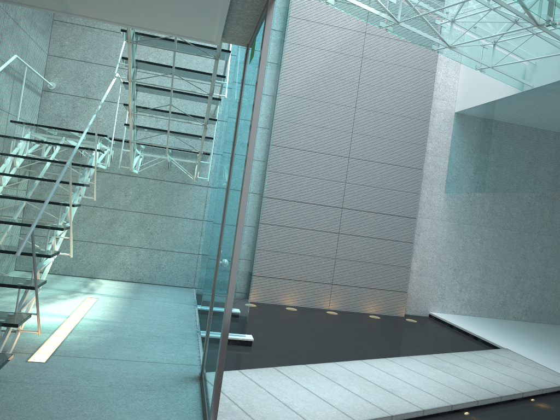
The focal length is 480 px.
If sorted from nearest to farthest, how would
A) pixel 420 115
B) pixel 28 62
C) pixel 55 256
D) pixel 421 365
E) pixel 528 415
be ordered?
pixel 528 415 → pixel 55 256 → pixel 421 365 → pixel 28 62 → pixel 420 115

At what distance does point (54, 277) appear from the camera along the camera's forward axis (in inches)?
208

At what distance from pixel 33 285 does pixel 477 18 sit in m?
4.04

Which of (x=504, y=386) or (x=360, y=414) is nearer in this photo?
(x=360, y=414)

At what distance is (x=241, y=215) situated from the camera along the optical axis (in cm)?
214

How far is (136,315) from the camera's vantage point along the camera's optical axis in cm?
414

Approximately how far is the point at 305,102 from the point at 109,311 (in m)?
3.22

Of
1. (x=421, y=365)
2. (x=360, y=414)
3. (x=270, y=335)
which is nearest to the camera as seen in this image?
(x=360, y=414)

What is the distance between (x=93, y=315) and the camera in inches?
157

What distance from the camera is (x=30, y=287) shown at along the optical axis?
283cm

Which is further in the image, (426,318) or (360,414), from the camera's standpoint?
(426,318)

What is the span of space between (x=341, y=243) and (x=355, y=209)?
1.47ft

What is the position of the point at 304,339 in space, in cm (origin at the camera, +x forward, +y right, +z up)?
(436, 22, -131)

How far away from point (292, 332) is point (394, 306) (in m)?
1.99

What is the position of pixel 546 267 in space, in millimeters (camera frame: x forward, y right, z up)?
(6673, 3663, -1018)

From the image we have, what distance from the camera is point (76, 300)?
173 inches

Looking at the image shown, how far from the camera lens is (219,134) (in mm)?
4769

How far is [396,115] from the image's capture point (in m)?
6.05

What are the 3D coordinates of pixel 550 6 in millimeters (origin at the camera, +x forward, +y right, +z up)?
(3464, 1937, 1336)

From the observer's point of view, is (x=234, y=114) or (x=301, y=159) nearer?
(x=234, y=114)

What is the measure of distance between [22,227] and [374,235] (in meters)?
4.08

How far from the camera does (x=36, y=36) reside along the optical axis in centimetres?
498

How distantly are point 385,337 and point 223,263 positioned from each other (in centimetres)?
286
